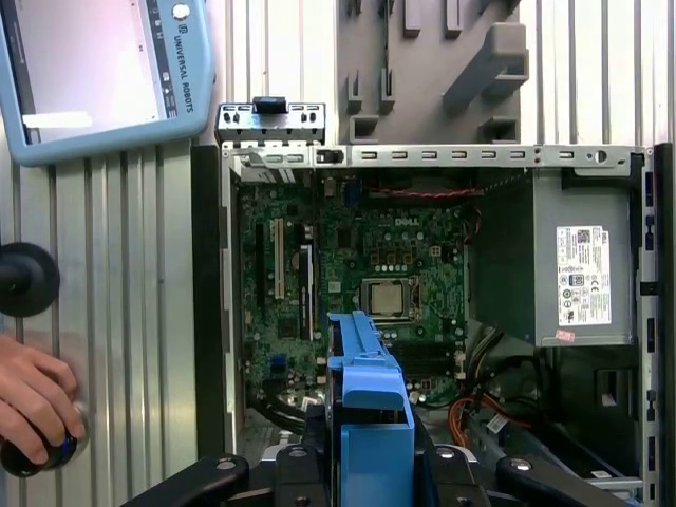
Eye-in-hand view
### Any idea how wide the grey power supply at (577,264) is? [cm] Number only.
14.6

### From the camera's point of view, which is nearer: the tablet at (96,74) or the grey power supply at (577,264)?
grey power supply

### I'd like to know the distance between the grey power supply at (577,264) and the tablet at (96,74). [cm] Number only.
49.6

